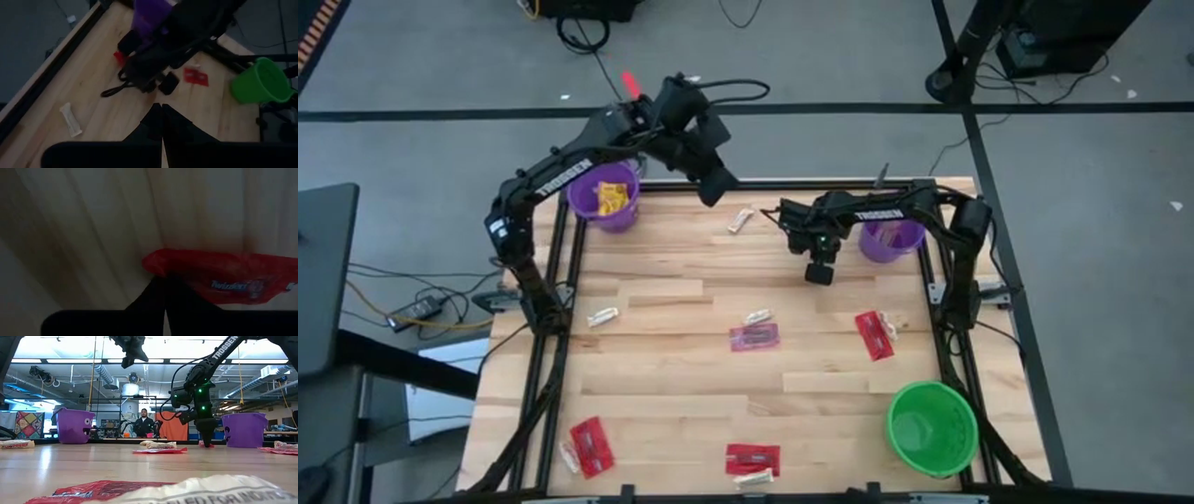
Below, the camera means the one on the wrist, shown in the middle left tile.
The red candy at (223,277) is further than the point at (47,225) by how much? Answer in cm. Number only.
2.2

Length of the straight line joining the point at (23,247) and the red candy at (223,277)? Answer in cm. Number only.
12.2

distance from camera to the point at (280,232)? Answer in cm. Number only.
10.2

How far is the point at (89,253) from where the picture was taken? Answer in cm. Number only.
8.9

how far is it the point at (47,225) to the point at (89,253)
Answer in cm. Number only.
2.5

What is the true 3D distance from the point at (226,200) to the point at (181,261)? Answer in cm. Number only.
4.4

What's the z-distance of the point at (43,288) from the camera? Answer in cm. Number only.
9.3

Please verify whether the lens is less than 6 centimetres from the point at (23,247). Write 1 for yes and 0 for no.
0

